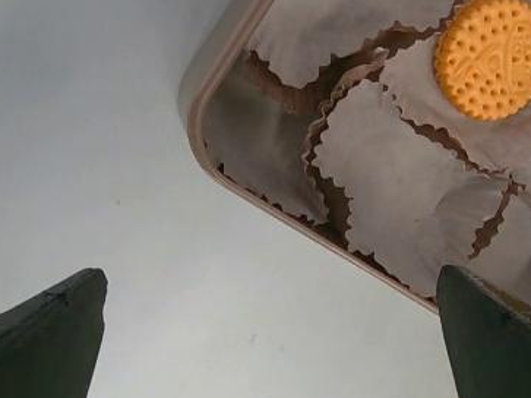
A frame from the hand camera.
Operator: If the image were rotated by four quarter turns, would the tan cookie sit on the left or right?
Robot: Right.
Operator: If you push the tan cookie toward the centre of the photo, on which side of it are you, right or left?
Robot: Right.
